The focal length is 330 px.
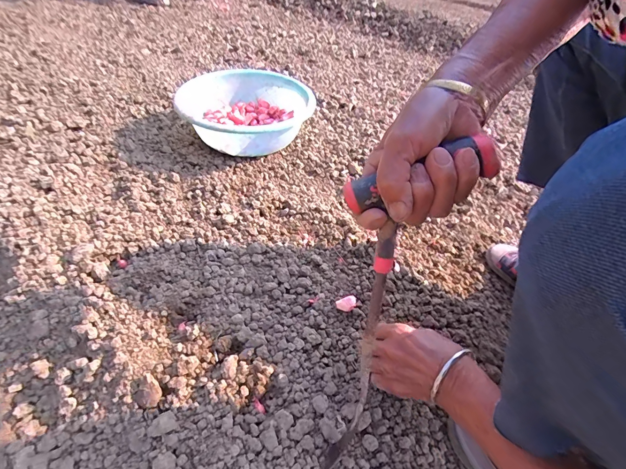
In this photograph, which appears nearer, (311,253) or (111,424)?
(111,424)

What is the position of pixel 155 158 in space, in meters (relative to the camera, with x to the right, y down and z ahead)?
(-0.365, -0.175, 0.760)

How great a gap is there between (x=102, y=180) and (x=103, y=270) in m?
0.286

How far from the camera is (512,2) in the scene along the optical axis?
0.916 ft

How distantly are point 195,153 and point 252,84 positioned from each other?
27.7 centimetres

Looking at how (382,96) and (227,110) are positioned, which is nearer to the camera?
(227,110)

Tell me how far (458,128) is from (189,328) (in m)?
0.397

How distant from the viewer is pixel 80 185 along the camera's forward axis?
2.205 feet

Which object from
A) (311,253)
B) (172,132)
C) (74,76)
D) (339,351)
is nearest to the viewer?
(339,351)

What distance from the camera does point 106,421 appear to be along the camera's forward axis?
0.387m

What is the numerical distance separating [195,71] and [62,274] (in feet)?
3.131

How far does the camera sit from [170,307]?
1.533ft

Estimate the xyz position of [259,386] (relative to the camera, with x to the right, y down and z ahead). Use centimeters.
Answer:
(-6.5, 18.4, 39.9)

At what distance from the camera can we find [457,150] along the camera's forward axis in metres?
0.244

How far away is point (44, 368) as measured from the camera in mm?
435

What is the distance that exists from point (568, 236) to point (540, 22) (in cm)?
25.1

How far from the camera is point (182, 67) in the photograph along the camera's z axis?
118.9 cm

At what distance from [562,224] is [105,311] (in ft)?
1.715

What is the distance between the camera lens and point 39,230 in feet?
1.835

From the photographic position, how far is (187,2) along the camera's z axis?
201.5 centimetres

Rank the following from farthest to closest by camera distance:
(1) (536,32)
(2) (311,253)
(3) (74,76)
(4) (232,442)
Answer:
(3) (74,76) > (2) (311,253) > (4) (232,442) > (1) (536,32)

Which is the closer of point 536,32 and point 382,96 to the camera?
point 536,32

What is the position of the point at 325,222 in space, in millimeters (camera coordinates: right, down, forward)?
(25, -24, 636)
